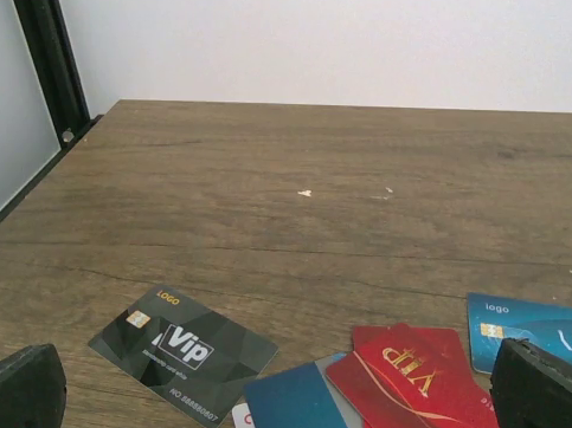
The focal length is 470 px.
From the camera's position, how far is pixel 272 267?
0.285m

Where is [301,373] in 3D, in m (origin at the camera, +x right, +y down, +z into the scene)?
(0.007, 0.076, 0.224)

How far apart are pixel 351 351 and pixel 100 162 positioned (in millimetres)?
273

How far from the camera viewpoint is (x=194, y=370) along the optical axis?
22.7 cm

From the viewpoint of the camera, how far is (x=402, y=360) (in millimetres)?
229

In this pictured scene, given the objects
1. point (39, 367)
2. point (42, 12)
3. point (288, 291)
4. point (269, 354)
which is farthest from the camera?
point (42, 12)

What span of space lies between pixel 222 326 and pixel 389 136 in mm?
253

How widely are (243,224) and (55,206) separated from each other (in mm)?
145

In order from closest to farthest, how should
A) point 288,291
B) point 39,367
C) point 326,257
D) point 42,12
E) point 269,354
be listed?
point 39,367 → point 269,354 → point 288,291 → point 326,257 → point 42,12

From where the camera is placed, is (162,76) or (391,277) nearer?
(391,277)

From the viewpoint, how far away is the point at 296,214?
33.0 cm

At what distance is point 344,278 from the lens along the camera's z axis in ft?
0.912

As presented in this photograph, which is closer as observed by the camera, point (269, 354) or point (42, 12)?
point (269, 354)

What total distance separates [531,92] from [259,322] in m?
0.370

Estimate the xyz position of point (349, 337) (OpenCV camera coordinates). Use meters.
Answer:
(0.033, 0.064, 0.242)

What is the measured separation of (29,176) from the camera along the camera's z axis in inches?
17.91

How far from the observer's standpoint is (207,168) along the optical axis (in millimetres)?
383

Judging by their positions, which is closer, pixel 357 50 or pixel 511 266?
pixel 511 266

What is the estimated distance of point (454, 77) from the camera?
45.2cm

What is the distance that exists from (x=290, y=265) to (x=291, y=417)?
3.93 inches

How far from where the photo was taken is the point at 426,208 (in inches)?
13.12

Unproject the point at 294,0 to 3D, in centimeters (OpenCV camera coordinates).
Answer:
(0.8, -19.8, 42.4)

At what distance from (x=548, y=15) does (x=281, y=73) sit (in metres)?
0.248
